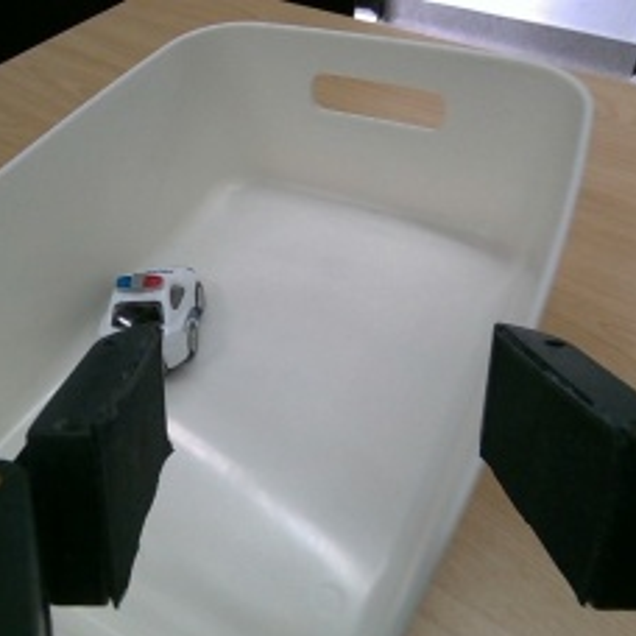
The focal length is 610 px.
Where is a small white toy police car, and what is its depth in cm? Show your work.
Location: (157, 294)
Endpoints: (110, 305), (198, 321)
Span in pixels = √((198 − 110)² + (321 − 305)²) = 89 px
Physical span ≈ 4.1 cm
Depth = focal length × physical span ÷ span in pixels = 610 × 4.1 ÷ 89 = 28.1 cm
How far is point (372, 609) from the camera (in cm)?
20.9
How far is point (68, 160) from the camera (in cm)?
26.1
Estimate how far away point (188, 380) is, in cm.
28.0
